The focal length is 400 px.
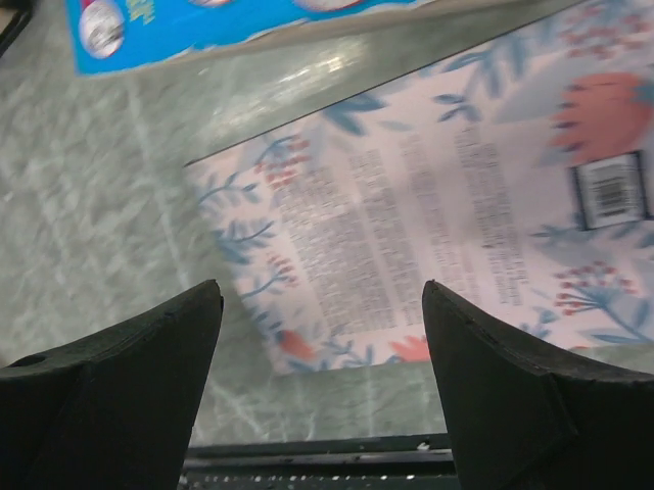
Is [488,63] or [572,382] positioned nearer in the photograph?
[572,382]

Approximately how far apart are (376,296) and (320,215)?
0.05m

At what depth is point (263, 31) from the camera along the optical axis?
0.489 ft

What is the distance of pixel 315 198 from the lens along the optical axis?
0.18 metres

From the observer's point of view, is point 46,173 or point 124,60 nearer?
point 124,60

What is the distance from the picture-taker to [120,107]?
0.739ft

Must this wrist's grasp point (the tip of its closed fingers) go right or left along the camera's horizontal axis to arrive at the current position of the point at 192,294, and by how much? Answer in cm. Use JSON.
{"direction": "left", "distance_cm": 3.9}

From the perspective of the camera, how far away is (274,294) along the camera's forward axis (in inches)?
8.45

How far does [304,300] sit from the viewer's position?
210 millimetres

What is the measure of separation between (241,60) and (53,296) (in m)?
0.27

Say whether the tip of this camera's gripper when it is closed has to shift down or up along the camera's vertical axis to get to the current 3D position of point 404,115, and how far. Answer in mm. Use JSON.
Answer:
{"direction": "up", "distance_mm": 68}

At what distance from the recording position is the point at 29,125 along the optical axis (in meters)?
0.25

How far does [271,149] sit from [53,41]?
0.495ft

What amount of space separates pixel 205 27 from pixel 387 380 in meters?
0.21

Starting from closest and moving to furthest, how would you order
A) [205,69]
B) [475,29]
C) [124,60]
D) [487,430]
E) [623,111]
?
[487,430] → [623,111] → [475,29] → [124,60] → [205,69]

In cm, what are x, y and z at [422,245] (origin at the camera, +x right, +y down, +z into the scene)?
(3.8, 0.1, 17.6)

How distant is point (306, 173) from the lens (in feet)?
0.59

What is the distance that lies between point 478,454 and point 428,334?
5.4 centimetres

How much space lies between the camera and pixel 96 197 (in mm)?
262

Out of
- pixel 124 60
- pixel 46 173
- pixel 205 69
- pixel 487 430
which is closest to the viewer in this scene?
pixel 487 430

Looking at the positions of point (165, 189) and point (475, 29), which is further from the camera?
point (165, 189)

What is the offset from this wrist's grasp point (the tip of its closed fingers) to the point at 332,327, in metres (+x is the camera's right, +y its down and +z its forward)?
(0.004, 0.026, 0.061)

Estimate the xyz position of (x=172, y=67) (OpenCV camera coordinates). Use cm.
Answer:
(-8.4, -9.0, 20.4)

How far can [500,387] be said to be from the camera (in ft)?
0.26

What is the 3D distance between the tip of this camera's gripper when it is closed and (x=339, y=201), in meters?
0.05

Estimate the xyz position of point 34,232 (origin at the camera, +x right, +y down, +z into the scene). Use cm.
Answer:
(-22.7, -0.8, 29.9)

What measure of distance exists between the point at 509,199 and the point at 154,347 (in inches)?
5.25
